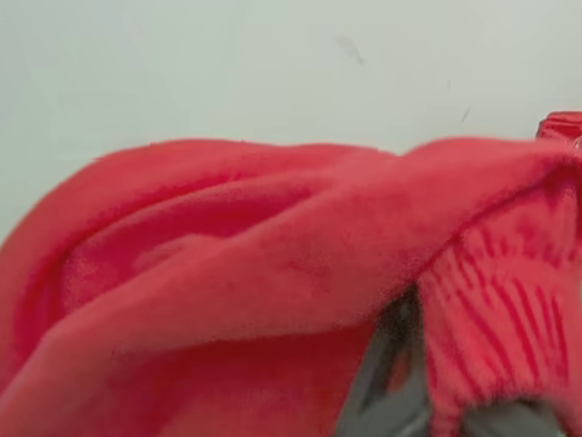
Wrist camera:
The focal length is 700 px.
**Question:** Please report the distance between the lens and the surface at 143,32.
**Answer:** 54.1 cm.

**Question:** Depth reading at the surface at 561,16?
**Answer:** 75.6 cm.

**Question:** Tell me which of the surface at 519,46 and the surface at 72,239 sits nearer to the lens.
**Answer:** The surface at 72,239.

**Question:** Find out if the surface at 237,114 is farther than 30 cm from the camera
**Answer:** Yep.

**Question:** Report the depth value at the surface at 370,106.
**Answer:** 68.3 cm.

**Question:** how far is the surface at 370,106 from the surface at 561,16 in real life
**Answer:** 26.7 cm.

